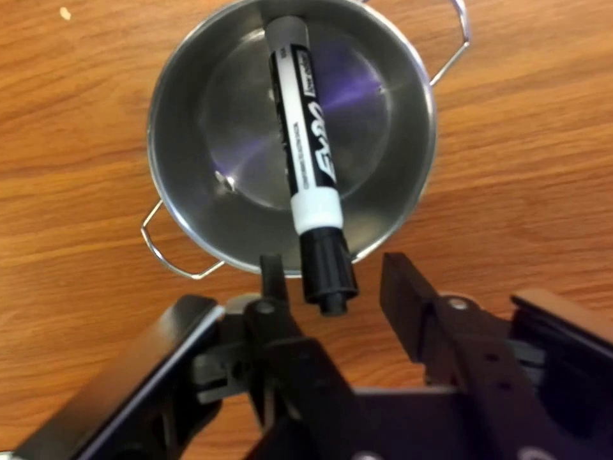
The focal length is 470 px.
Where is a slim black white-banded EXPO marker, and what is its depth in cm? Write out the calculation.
Position in the image: (327, 276)
Edge pixels: (287, 169), (332, 162)
Apparent span = sqrt((332 - 287)**2 + (169 - 162)**2) = 46 px
Physical span ~ 1.6 cm
Distance from the camera = focal length * physical span / apparent span = 470 * 1.6 / 46 = 16.3 cm
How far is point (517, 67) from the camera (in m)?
0.207
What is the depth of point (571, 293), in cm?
23.6
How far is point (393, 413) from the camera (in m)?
0.086
